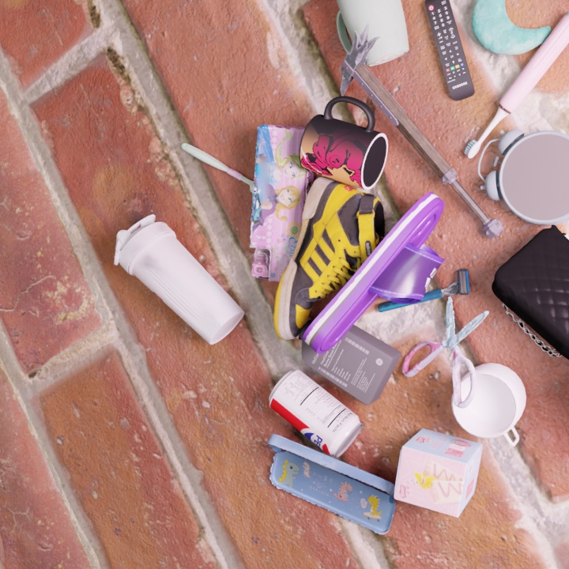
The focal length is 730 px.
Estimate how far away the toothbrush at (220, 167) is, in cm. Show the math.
Edges: (182, 143), (257, 190)
Real size parallel to the image plane: about 13.6 cm
Size in the image = sqrt((257 - 182)^2 + (190 - 143)^2) = 89 px
Distance from the camera = focal length * real size / size in the image = 730 * 13.6 / 89 = 111.6 cm
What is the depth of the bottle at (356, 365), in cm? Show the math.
Edges: (302, 341), (383, 390)
Real size parallel to the image plane: about 13.8 cm
Size in the image = sqrt((383 - 302)^2 + (390 - 341)^2) = 95 px
Distance from the camera = focal length * real size / size in the image = 730 * 13.8 / 95 = 106.0 cm
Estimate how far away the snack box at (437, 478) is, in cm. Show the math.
Edges: (397, 462), (476, 482)
Real size parallel to the image plane: about 11.3 cm
Size in the image = sqrt((476 - 397)^2 + (482 - 462)^2) = 81 px
Distance from the camera = focal length * real size / size in the image = 730 * 11.3 / 81 = 101.8 cm
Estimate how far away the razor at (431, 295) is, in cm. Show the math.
Edges: (378, 305), (470, 286)
Real size parallel to the image plane: about 13.3 cm
Size in the image = sqrt((470 - 378)^2 + (305 - 286)^2) = 94 px
Distance from the camera = focal length * real size / size in the image = 730 * 13.3 / 94 = 103.3 cm
